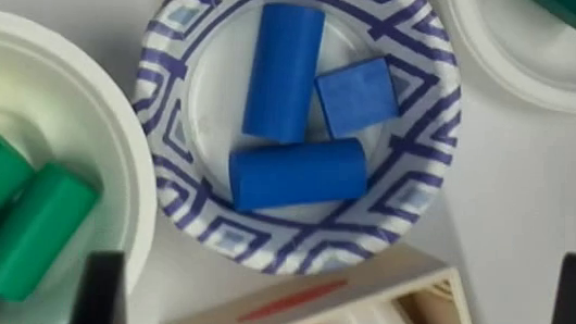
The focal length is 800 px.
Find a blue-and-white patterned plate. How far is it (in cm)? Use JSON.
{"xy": [432, 135], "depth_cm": 38.2}
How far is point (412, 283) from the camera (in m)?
0.355
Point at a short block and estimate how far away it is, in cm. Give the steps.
Pixel: (357, 97)
Opposite edges: (322, 108), (393, 89)
Apparent span = √((393 − 322)² + (108 − 89)²) = 73 px
Actual span ≈ 3.6 cm
Depth = focal length × actual span ÷ apparent span = 800 × 3.6 ÷ 73 = 39.5 cm
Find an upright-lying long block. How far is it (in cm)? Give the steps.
Pixel: (284, 71)
Opposite edges: (272, 140), (295, 6)
Apparent span = √((295 − 272)² + (140 − 6)²) = 136 px
Actual span ≈ 6.3 cm
Depth = focal length × actual span ÷ apparent span = 800 × 6.3 ÷ 136 = 37.1 cm
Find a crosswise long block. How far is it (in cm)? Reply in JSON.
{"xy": [298, 174], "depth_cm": 37.8}
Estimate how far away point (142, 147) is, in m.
0.339
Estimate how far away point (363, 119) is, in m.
0.391
